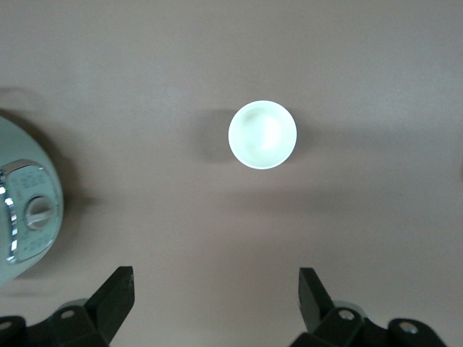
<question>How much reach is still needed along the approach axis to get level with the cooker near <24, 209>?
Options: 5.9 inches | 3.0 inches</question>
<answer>5.9 inches</answer>
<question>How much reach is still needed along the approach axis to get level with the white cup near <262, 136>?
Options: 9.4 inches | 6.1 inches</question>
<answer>9.4 inches</answer>
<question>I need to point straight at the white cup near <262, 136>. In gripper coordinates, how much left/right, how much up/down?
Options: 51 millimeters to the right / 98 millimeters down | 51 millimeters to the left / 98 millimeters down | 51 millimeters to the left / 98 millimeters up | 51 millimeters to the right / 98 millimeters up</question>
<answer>51 millimeters to the right / 98 millimeters up</answer>
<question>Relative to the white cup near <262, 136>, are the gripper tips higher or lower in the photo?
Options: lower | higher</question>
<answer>lower</answer>
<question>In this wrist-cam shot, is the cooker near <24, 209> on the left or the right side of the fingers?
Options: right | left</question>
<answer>left</answer>
